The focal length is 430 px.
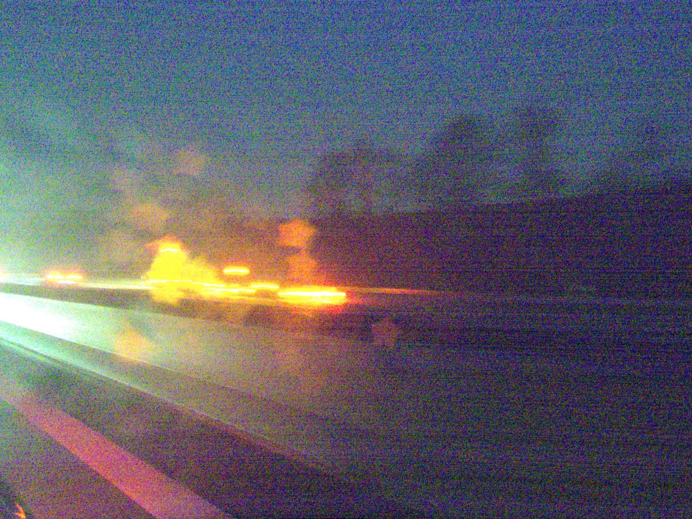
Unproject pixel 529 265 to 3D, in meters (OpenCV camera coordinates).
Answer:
(12.50, 0.40, 30.01)

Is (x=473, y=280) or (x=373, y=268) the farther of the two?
(x=373, y=268)

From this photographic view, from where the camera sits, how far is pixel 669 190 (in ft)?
94.9

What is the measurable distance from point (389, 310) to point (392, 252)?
32.6 metres

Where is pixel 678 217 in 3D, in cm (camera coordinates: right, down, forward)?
(2137, -263, 2871)

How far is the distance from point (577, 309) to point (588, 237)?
27.4 ft

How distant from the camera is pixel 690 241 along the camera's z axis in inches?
1017

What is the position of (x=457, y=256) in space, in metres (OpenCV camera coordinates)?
(8.69, -0.26, 34.07)

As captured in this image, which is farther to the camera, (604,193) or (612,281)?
(604,193)

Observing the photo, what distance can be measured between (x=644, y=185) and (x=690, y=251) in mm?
4894

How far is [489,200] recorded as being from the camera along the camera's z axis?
3606 cm

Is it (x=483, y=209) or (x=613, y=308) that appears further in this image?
(x=483, y=209)

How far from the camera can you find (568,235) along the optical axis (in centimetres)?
3034

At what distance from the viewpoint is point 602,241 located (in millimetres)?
27804

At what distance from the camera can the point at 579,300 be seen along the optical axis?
22.6 m

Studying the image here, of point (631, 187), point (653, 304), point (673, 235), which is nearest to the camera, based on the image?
point (653, 304)

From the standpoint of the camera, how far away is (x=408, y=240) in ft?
124

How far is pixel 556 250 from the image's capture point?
3002 cm

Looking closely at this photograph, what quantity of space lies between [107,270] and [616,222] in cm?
7506

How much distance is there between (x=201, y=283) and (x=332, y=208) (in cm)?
2197

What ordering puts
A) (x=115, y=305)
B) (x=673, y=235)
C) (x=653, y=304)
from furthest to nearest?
(x=673, y=235)
(x=653, y=304)
(x=115, y=305)

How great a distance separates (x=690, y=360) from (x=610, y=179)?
37.6 metres

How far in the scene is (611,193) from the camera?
30864mm
